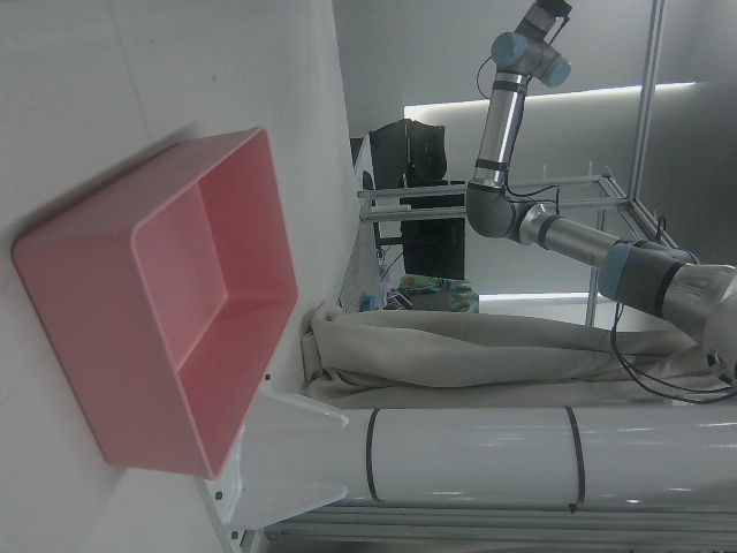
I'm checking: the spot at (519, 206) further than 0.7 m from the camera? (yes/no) Yes.
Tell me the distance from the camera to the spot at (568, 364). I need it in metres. 0.97 m.
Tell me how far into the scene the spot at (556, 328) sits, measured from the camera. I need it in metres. 1.05 m.
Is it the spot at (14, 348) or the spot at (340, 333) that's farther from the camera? The spot at (340, 333).
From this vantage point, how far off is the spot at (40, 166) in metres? 0.41 m.
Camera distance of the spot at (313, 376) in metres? 1.10 m.
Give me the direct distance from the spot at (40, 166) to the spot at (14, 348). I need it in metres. 0.14 m.
